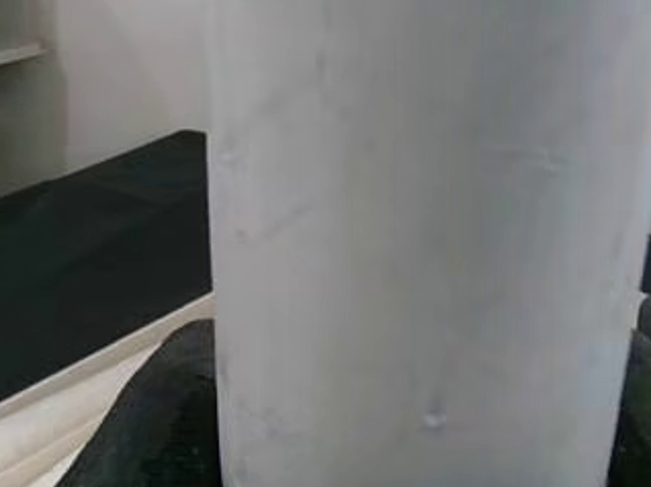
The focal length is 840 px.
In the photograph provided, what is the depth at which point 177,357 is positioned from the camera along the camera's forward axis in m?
0.078

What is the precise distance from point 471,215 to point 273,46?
0.67 inches

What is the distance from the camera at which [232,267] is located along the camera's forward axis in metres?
0.061

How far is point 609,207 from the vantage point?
0.056 meters

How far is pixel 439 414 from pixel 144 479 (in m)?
0.024

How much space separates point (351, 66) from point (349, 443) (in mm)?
25

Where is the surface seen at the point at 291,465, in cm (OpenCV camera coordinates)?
(-0.2, 1.6, 6.0)

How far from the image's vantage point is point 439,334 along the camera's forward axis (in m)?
0.055

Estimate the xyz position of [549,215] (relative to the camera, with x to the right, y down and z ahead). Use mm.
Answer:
(14, -2, 54)

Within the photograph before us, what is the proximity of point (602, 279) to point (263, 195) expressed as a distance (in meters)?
0.024

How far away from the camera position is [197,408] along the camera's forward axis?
71 mm

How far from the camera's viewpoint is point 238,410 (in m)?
0.062

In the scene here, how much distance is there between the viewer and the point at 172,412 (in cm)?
7.0

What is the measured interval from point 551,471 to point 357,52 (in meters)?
0.032

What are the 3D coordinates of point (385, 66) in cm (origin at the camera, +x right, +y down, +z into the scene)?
(0.4, -1.1, 5.3)

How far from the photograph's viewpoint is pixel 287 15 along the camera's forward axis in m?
0.054

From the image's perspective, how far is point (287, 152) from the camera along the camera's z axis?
0.055m
